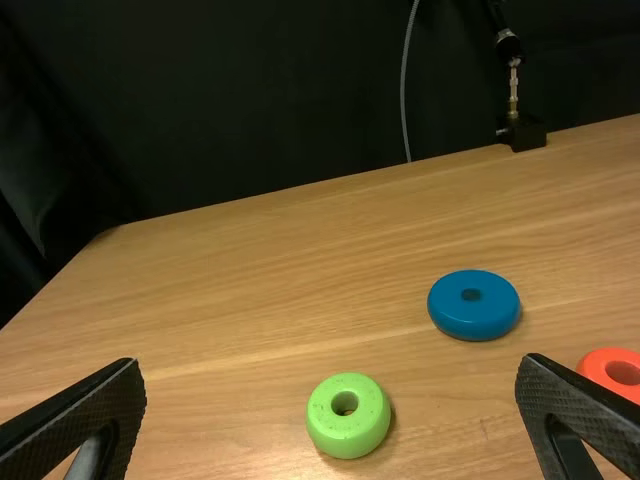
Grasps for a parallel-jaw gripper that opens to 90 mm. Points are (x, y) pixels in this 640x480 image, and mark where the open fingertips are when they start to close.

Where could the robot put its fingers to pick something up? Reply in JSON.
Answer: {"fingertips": [[293, 439], [406, 403]]}

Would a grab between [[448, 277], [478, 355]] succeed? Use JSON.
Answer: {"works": true}

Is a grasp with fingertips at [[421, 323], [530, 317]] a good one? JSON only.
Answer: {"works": true}

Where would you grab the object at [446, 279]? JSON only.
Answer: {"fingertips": [[415, 309], [535, 311]]}

